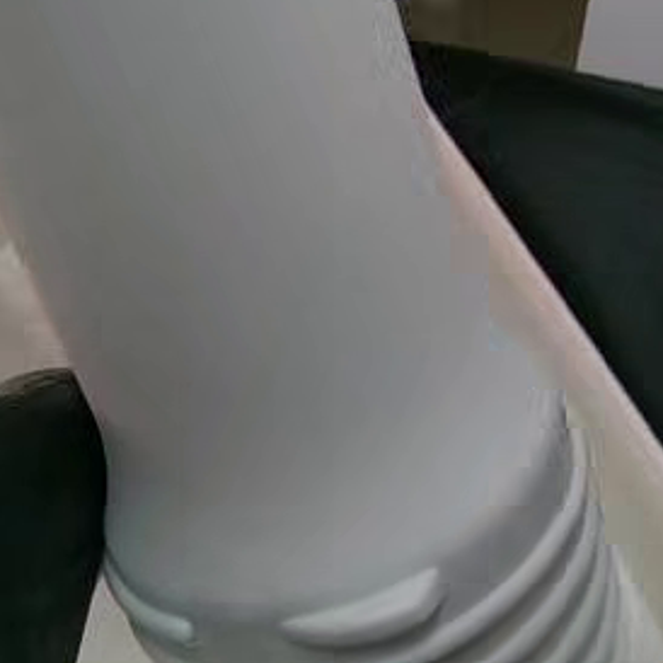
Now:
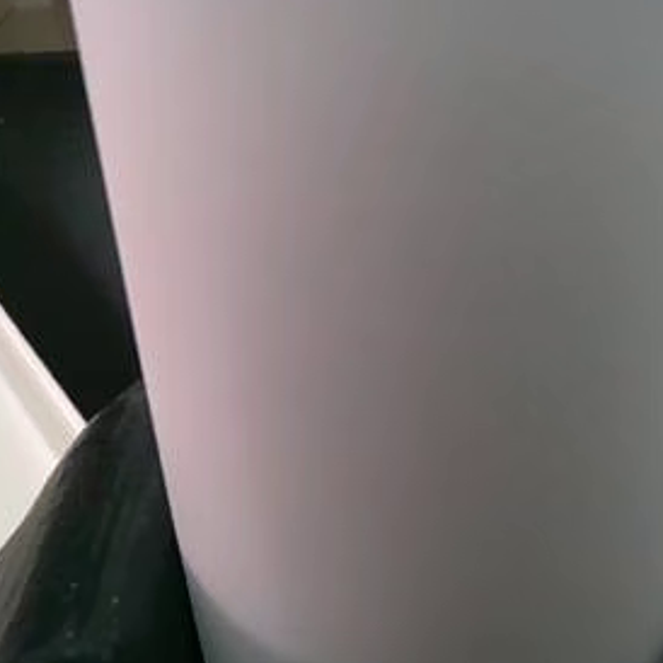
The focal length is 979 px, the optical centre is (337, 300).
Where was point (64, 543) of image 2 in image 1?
on the gripper
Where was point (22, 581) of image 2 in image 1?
on the gripper
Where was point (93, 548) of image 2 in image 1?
on the gripper
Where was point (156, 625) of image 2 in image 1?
on the gripper
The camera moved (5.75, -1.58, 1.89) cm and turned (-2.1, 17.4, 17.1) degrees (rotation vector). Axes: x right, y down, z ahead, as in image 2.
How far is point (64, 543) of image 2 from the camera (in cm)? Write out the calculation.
Same point in image 1: it moves with the camera, so can't triangulate
Depth ≈ 6.2 cm
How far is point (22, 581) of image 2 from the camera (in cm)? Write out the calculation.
Same point in image 1: it moves with the camera, so can't triangulate
Depth ≈ 6.0 cm
